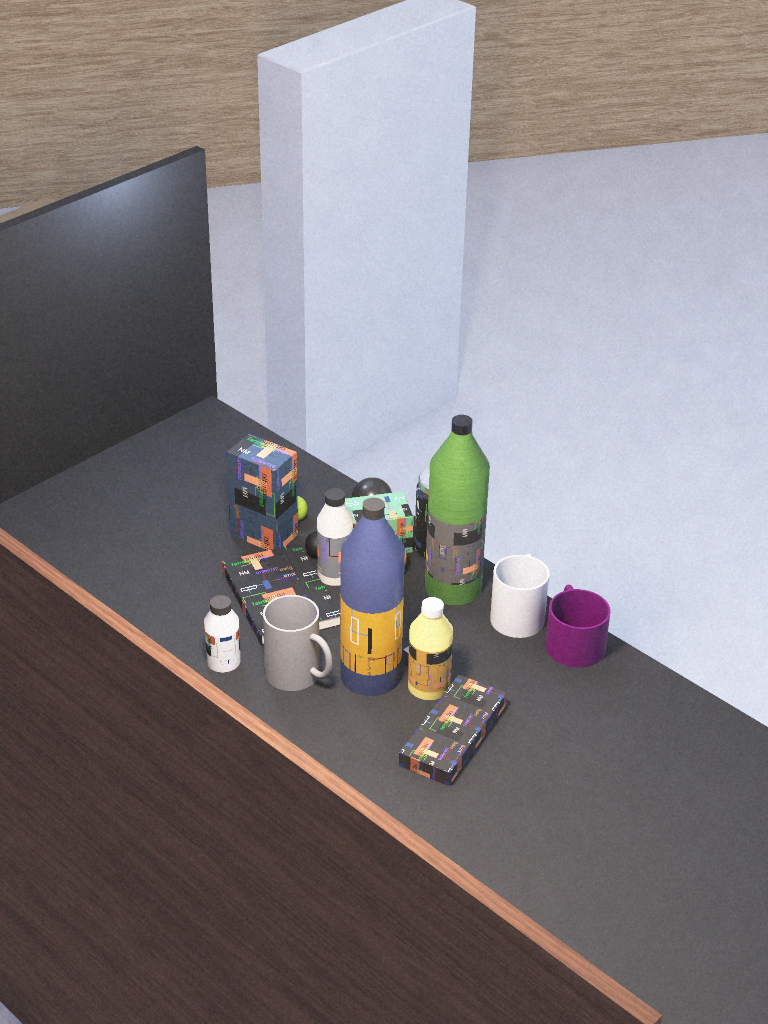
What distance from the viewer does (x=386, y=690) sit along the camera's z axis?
2.436 metres

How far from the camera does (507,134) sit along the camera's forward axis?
19.001 feet

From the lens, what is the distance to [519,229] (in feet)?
17.840

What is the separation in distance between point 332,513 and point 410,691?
30.4cm

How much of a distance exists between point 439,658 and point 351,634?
12.8cm

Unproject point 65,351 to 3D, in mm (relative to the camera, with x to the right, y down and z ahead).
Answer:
(-513, -258, 2737)

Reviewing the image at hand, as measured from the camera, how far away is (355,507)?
266.9cm

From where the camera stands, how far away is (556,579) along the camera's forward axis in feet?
13.256

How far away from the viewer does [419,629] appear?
7.771 ft

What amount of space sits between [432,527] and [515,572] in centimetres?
14.7

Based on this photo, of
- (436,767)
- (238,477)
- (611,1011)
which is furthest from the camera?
(238,477)

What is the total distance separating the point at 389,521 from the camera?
104.27 inches

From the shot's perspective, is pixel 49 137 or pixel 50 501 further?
pixel 49 137

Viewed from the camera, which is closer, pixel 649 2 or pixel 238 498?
pixel 238 498

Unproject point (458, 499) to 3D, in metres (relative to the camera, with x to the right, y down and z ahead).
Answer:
(0.108, -0.018, 2.474)

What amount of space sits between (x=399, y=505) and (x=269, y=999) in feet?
2.645

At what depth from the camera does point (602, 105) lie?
5.817 meters
